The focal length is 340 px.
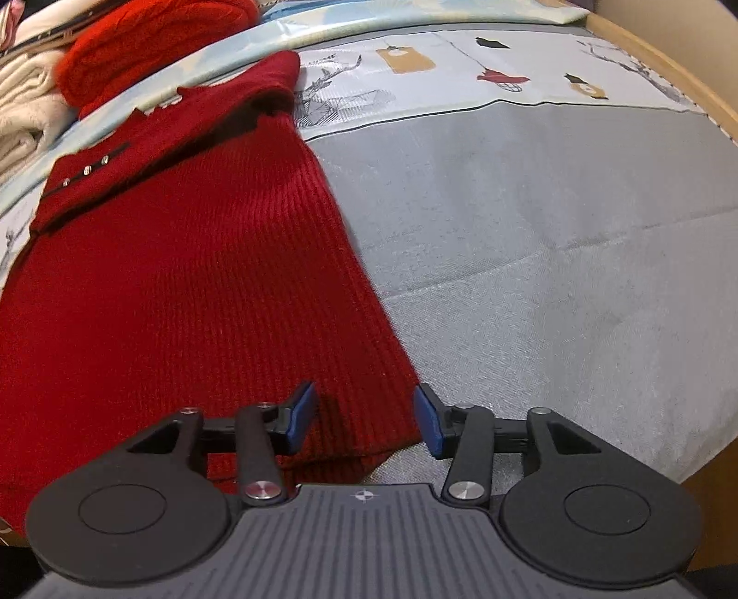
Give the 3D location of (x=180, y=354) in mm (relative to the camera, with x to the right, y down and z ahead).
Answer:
(-117, 28, 194)

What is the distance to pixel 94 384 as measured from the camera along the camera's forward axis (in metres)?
0.187

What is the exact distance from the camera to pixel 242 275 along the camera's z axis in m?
0.219

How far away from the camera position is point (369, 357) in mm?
180

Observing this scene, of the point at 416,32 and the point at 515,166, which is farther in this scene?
the point at 416,32

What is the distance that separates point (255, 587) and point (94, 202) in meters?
0.460

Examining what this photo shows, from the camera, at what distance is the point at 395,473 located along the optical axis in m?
0.148

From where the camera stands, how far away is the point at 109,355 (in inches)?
7.85

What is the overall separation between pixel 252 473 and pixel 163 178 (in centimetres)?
35.4

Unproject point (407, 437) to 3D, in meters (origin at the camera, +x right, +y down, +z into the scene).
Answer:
(0.019, 0.060, 0.154)

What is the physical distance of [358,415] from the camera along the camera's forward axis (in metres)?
0.162

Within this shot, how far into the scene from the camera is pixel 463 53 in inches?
15.51

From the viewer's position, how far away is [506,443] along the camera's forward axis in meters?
0.083

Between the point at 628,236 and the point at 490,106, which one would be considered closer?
the point at 628,236

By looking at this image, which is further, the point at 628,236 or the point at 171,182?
the point at 171,182

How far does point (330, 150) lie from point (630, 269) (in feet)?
0.886

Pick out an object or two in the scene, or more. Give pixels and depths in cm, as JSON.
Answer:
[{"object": "folded bright red knit", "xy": [152, 50], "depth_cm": 54.1}]

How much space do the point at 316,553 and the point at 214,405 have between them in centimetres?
13.2
